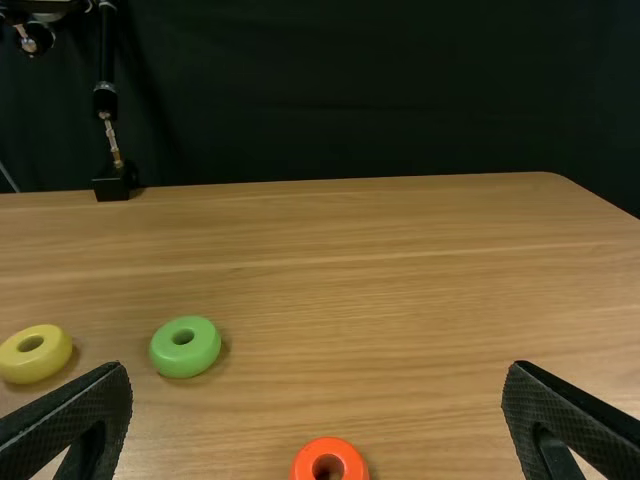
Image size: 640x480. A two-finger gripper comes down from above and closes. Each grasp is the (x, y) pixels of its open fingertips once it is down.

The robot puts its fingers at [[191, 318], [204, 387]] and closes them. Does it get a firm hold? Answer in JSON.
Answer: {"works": true}

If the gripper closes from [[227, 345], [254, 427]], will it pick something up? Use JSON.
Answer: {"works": false, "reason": "finger_hits_object"}

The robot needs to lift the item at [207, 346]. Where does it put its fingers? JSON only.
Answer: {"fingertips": [[138, 368], [233, 338]]}

